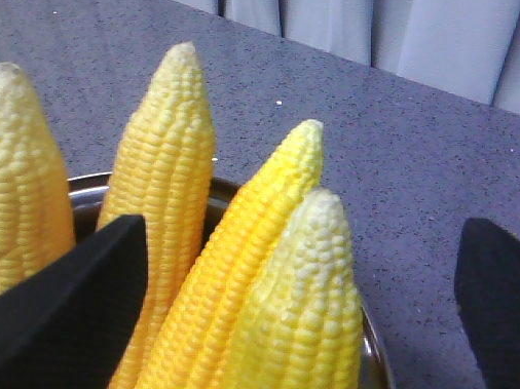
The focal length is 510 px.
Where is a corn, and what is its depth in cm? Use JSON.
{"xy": [159, 181], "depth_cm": 20.9}
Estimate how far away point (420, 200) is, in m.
0.423
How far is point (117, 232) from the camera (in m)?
0.104
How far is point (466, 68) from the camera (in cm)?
49.4
